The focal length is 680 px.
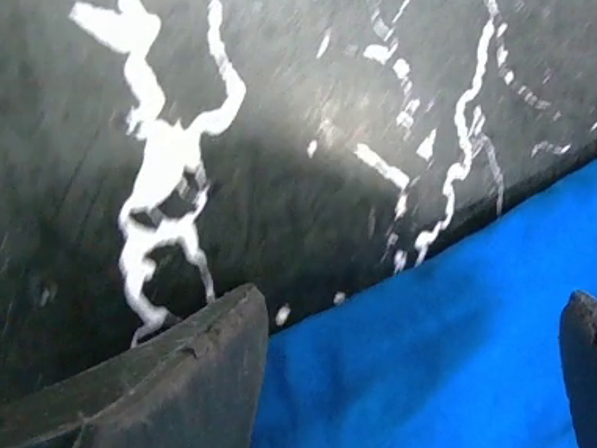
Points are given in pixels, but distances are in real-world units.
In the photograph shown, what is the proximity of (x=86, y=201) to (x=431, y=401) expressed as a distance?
0.304 ft

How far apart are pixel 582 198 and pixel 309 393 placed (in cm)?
8.8

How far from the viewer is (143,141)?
134mm

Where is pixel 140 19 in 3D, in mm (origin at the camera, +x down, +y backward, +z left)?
(-36, -127, 27)

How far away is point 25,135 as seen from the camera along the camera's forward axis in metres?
0.126

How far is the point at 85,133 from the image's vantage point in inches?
5.12

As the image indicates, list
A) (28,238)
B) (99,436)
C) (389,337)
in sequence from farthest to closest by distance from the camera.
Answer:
(389,337)
(28,238)
(99,436)

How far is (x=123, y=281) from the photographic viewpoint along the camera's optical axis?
0.465 ft

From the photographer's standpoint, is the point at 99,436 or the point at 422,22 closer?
the point at 99,436

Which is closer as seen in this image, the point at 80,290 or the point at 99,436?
the point at 99,436

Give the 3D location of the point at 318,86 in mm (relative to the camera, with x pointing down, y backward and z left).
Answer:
(-29, -144, -5)

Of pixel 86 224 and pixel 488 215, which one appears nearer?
pixel 86 224

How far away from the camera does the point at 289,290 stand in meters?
0.158

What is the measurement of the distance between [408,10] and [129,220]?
73mm

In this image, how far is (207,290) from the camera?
14.9 cm

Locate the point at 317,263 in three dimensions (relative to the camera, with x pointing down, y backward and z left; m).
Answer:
(0.009, -0.158, -0.005)

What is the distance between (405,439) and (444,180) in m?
0.065

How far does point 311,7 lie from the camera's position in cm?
13.8

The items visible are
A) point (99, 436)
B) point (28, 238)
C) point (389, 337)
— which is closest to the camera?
point (99, 436)

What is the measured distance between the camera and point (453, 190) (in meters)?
0.166

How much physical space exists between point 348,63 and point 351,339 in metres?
0.064

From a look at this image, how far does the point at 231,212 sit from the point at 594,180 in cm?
9.9

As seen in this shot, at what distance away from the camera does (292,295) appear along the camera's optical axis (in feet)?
0.519
